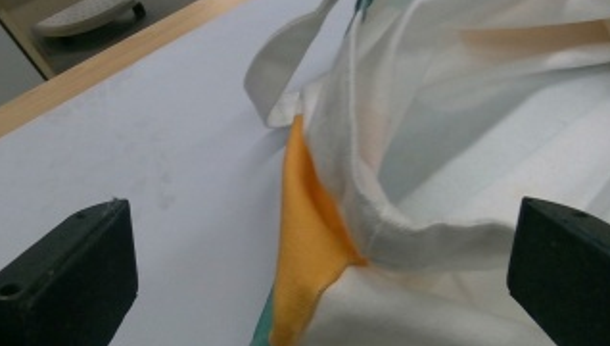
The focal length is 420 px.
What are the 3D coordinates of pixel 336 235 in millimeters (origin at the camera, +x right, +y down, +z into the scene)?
(11, 22, 147)

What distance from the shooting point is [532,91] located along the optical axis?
281 mm

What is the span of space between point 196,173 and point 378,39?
158 mm

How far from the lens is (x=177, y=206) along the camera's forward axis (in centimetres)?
26.9

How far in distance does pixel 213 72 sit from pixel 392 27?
0.704ft

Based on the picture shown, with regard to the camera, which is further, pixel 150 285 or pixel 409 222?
pixel 150 285

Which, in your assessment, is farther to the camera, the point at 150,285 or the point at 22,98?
the point at 22,98

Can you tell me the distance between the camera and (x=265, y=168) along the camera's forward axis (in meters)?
0.28

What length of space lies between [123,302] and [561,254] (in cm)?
8.9

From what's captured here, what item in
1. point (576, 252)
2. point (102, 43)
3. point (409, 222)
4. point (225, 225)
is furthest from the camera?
point (102, 43)

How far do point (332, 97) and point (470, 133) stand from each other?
0.15 m

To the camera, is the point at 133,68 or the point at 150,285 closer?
the point at 150,285

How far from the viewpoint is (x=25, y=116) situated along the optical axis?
1.308 feet

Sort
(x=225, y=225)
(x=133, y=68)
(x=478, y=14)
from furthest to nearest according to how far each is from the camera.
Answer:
(x=133, y=68), (x=478, y=14), (x=225, y=225)

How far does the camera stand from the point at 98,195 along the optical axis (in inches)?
11.31

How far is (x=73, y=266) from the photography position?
68 millimetres

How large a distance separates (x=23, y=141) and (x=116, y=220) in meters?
0.33

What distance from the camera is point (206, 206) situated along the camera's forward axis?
266 millimetres

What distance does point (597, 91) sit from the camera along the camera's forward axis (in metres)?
0.27

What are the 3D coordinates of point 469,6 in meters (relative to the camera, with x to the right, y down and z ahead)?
(0.085, -0.087, 0.227)

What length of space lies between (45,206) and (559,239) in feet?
1.03

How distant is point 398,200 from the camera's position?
0.24 metres

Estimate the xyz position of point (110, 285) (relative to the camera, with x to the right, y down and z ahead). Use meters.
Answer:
(-0.040, 0.023, 0.081)
